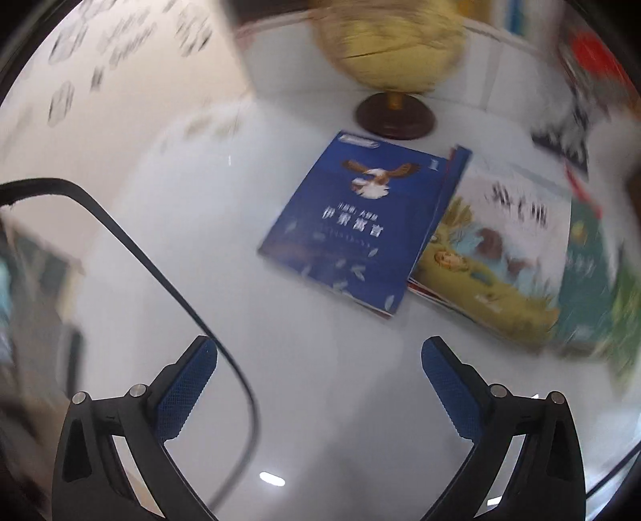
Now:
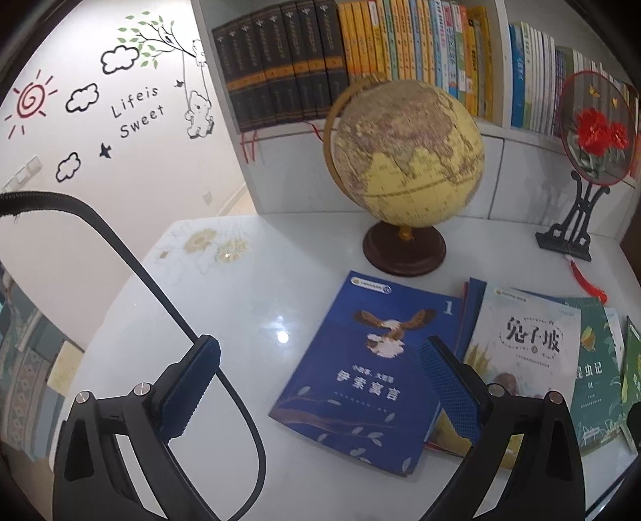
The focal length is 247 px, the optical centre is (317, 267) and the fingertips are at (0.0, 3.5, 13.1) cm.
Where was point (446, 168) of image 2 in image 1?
[423, 34]
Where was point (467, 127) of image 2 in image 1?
[446, 8]
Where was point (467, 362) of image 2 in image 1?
[451, 211]
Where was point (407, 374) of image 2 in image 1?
[391, 214]
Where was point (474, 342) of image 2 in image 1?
[458, 195]
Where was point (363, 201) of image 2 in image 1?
[346, 65]
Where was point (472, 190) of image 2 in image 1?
[452, 60]
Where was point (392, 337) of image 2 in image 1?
[377, 182]
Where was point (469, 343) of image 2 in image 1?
[453, 195]
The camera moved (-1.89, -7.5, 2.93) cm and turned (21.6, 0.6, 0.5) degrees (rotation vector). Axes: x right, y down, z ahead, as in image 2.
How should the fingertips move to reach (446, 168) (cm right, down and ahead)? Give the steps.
In image 1: (423, 34)
Lens distortion: too large to triangulate
Estimated depth ~ 19.5 cm
Right of the camera ~ 12.1 cm
Down from the camera ~ -9.2 cm
From the fingertips = (right, down, depth) - fingertips = (12.1, -9.2, 19.5) - (0.0, 3.5, 13.1) = (12.1, -12.7, 6.4) cm
Is that point where the fingertips would close? no
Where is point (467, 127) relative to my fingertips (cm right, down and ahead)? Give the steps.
In image 1: (446, 8)
Lens distortion: too large to triangulate
Estimated depth ~ 18.4 cm
Right of the camera ~ 15.1 cm
Down from the camera ~ -14.1 cm
From the fingertips = (right, down, depth) - fingertips = (15.1, -14.1, 18.4) - (0.0, 3.5, 13.1) = (15.1, -17.6, 5.3) cm
Is that point where the fingertips would close? no
